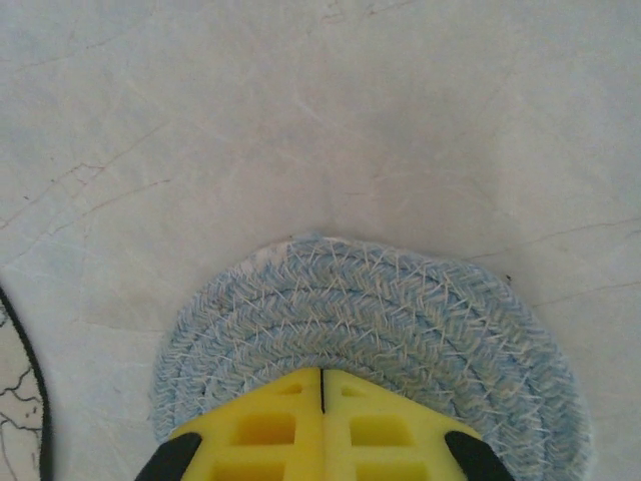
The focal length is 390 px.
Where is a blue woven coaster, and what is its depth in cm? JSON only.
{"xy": [431, 328], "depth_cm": 8.6}
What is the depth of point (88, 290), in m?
0.112
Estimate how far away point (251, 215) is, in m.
0.094
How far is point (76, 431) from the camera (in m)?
0.127
